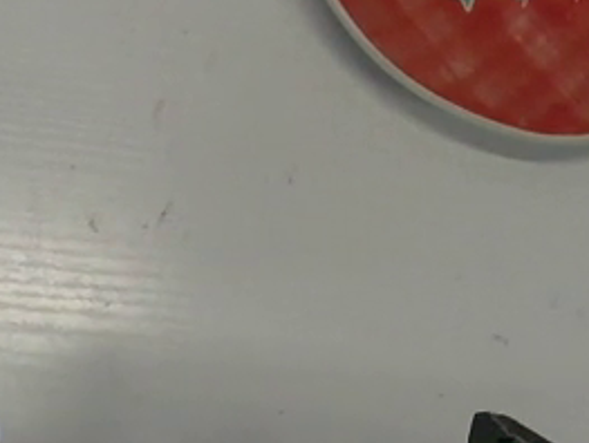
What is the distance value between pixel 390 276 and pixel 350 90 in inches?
2.92

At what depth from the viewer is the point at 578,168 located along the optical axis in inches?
14.65

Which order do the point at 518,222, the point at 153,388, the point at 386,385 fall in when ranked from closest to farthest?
the point at 153,388 → the point at 386,385 → the point at 518,222

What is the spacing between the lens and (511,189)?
364mm

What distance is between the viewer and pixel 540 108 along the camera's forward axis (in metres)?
0.347

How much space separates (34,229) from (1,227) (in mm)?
12

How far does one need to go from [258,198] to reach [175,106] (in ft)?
0.151

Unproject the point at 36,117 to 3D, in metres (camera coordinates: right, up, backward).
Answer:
(-0.094, 0.037, -0.323)

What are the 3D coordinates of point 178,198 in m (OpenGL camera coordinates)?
(-0.044, 0.008, -0.331)

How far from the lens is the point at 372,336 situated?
0.341 m

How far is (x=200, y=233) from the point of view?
13.03 inches

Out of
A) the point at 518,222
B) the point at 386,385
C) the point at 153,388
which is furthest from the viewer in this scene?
the point at 518,222

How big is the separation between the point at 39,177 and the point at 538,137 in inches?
7.31

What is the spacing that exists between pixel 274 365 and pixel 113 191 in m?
0.088

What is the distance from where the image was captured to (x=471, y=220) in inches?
14.08

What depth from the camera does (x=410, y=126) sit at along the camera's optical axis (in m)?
0.357

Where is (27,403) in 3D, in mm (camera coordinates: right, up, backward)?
(-96, -65, -307)

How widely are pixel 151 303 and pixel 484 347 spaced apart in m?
0.134

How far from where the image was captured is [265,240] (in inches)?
13.25

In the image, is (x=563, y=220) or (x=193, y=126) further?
(x=563, y=220)

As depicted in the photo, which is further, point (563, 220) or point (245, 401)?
point (563, 220)

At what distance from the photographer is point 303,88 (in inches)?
13.73
